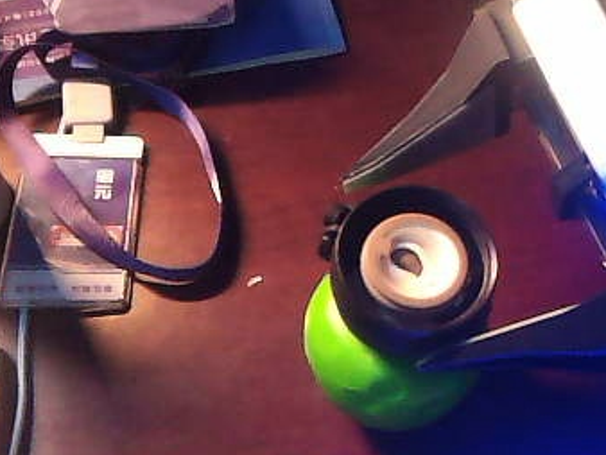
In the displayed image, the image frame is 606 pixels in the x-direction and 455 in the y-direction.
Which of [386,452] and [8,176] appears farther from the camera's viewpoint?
[8,176]

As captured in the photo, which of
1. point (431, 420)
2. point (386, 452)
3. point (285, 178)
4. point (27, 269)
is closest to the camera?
point (431, 420)

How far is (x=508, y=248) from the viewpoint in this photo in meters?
0.43

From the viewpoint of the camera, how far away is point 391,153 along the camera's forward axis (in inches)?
12.36

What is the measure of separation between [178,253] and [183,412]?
0.09 m

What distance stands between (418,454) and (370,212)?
0.433ft

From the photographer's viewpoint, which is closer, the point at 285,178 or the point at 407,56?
the point at 285,178

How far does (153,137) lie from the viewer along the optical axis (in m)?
0.48

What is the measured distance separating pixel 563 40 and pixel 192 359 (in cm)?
24.7

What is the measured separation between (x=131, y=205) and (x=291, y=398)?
142 millimetres

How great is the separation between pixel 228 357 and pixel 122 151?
5.52 inches

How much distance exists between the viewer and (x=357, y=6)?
53.3cm

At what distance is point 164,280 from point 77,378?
0.206 feet

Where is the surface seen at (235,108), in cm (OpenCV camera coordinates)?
(-3.8, -6.9, 49.2)

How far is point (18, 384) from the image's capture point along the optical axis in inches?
15.90

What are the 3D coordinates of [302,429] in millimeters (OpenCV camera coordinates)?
(-1, 95, 383)

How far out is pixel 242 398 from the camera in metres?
0.39

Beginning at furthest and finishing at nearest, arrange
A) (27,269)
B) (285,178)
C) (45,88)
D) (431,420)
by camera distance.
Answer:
(45,88) → (285,178) → (27,269) → (431,420)

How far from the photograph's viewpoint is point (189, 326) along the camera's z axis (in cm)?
41.6

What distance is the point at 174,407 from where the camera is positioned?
1.292 ft

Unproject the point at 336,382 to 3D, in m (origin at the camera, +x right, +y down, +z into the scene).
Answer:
(0.014, 0.065, 0.338)

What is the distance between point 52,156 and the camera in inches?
18.53
